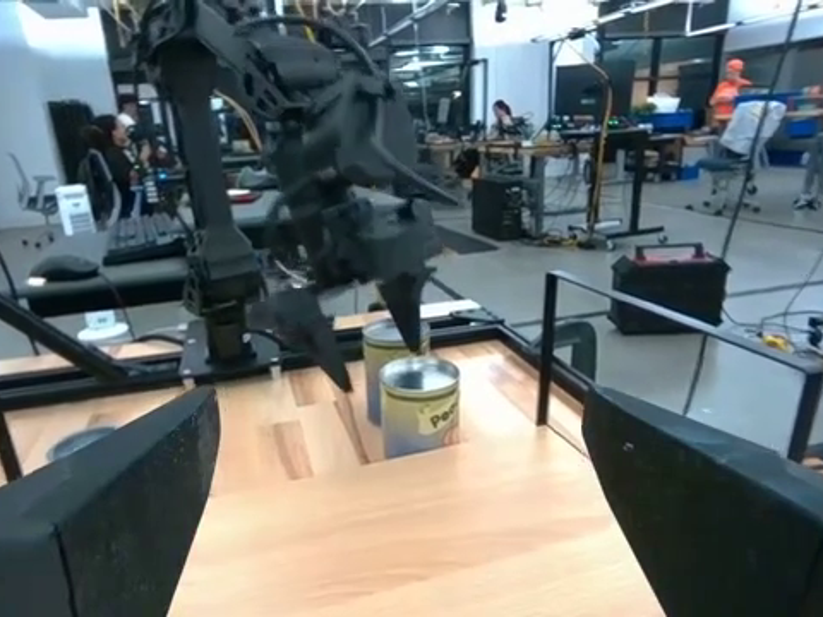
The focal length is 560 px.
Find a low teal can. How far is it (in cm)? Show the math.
Location: (420, 379)
Edge pixels: (383, 407), (458, 407)
Size in pixels = 458 - 383 = 75 px
Actual size: about 6.6 cm
Distance from the camera = focal length * actual size / size in pixels = 560 * 6.6 / 75 = 49.3 cm
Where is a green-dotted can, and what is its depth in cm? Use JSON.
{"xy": [383, 341], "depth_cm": 53.6}
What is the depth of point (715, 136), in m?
4.244
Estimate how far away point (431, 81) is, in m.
4.462
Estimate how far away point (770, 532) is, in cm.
6.5
